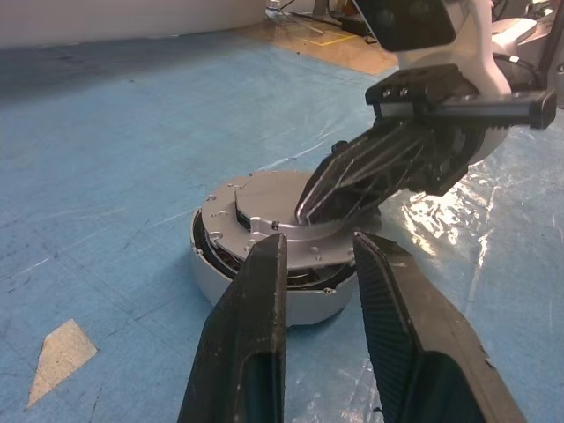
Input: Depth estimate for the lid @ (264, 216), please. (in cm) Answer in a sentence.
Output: It's roughly 15.8 cm from the lens.
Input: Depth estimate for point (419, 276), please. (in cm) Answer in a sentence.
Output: It's roughly 7.6 cm from the lens.
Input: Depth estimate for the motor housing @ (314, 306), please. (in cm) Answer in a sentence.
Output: It's roughly 15.4 cm from the lens.
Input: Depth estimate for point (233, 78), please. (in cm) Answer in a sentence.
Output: It's roughly 46.9 cm from the lens.
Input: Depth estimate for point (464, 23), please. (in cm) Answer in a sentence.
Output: It's roughly 15.3 cm from the lens.
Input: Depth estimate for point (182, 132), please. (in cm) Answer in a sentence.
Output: It's roughly 32.7 cm from the lens.
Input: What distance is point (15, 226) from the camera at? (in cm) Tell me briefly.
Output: Approximately 20.5 cm.
